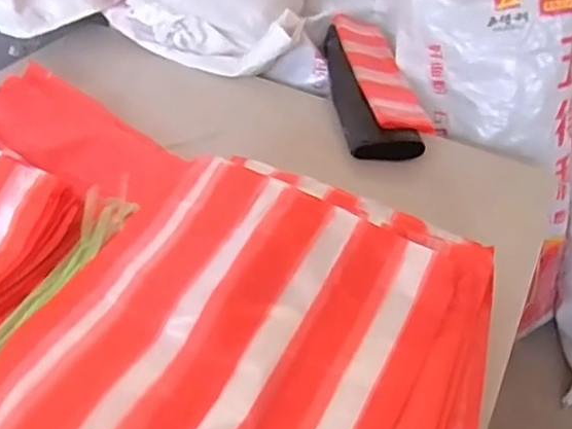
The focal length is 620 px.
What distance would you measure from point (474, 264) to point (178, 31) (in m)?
0.60

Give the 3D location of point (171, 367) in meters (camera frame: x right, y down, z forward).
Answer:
(-0.090, 0.121, 0.488)

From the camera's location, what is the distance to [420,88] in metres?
0.90

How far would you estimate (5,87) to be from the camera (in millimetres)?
817

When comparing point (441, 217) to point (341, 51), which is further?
point (341, 51)

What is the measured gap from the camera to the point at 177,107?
883 mm

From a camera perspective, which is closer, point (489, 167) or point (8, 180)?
point (8, 180)

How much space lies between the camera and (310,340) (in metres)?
0.51

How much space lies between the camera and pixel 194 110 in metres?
0.88

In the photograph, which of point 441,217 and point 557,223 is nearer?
point 441,217

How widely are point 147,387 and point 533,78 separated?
650mm

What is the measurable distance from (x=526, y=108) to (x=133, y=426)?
664 mm

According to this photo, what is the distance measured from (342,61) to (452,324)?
495 mm

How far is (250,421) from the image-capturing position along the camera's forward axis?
46.7cm

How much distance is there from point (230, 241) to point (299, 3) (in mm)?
616

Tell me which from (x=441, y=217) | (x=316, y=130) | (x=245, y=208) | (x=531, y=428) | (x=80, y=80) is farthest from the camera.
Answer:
(x=531, y=428)

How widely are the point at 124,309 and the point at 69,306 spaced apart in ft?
0.16

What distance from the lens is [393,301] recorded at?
1.744ft

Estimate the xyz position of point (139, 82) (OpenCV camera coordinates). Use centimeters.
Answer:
(-21.9, -19.6, 92.3)

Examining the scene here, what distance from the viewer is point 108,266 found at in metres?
0.55

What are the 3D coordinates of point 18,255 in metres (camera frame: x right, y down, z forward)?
(-0.245, 0.038, 0.566)

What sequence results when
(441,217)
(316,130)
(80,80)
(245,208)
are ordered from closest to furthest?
(245,208), (441,217), (316,130), (80,80)

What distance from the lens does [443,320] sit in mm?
521
